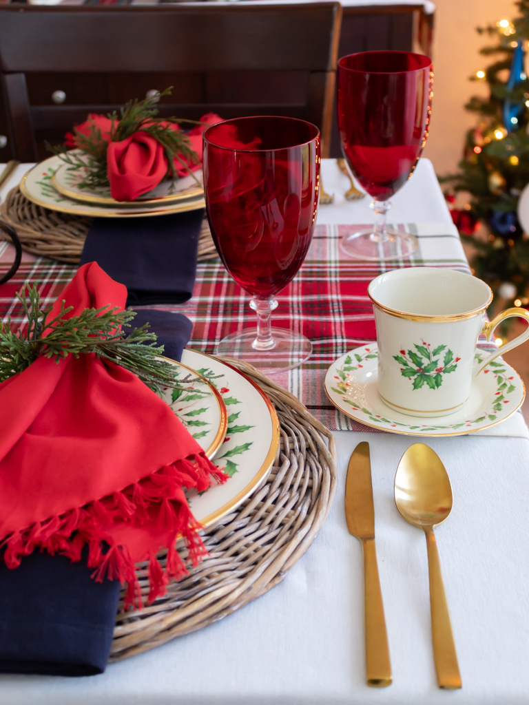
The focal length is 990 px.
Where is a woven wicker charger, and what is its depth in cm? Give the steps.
Pixel: (245, 535)
Endpoints: (118, 659), (328, 429)
Size in pixels = √((328 − 118)² + (659 − 429)²) = 311 px
Real size ≈ 21.2 cm
Depth = focal length × real size ÷ size in pixels = 990 × 21.2 ÷ 311 = 67.5 cm
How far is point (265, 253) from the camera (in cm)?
84.7
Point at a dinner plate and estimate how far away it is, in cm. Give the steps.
Pixel: (64, 204)
Endpoints: (21, 184), (204, 207)
Size in pixels = √((204 − 21)² + (207 − 184)²) = 184 px
Real size ≈ 20.8 cm
Depth = focal length × real size ÷ size in pixels = 990 × 20.8 ÷ 184 = 111.9 cm
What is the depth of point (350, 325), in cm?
96.0
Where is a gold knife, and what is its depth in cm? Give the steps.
Pixel: (371, 570)
Endpoints: (358, 443), (381, 686)
Size in pixels = √((381 − 358)² + (686 − 443)²) = 244 px
Real size ≈ 16.8 cm
Depth = focal length × real size ÷ size in pixels = 990 × 16.8 ÷ 244 = 68.2 cm
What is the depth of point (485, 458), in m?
0.765
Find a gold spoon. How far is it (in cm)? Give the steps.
Pixel: (427, 515)
Endpoints: (416, 443), (450, 688)
Size in pixels = √((450 − 416)² + (688 − 443)²) = 247 px
Real size ≈ 17.9 cm
Depth = focal length × real size ÷ size in pixels = 990 × 17.9 ÷ 247 = 71.7 cm
